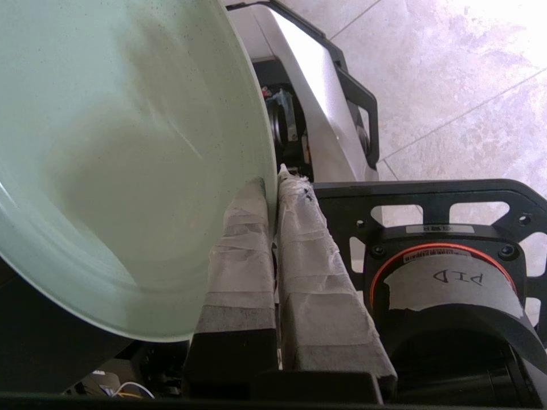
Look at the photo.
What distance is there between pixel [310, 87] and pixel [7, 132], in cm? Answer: 61 cm
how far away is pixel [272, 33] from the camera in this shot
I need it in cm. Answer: 66 cm
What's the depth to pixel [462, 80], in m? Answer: 0.88 m
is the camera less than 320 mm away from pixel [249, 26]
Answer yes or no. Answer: no
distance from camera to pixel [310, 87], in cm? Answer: 71 cm
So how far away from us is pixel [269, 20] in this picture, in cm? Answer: 65 cm
